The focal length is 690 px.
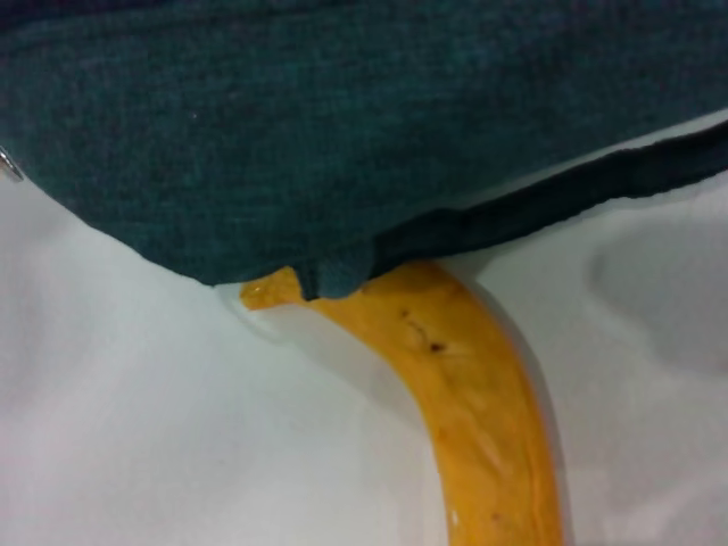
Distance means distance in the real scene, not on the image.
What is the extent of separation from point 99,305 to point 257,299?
0.06 meters

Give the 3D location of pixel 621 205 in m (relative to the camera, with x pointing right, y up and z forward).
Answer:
(0.086, 0.024, 0.238)

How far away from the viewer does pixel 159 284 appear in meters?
0.25

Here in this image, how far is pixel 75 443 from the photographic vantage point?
24.2 centimetres

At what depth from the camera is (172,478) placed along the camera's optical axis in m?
0.23

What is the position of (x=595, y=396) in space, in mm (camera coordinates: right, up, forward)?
(72, -39, 224)

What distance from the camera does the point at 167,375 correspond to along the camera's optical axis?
244mm

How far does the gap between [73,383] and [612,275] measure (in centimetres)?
19.2

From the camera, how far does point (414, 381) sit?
8.65 inches

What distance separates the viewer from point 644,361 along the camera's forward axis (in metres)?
0.23

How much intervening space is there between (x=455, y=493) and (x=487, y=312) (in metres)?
0.06

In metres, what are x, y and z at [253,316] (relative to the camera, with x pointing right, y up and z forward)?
(-0.042, -0.015, 0.245)

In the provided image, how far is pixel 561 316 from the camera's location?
231 millimetres

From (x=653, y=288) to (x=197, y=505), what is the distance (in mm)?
168

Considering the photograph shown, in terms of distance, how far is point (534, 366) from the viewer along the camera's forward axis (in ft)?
0.75

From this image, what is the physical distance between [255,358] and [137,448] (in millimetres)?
50

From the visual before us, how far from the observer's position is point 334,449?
0.23m

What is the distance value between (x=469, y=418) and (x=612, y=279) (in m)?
0.07
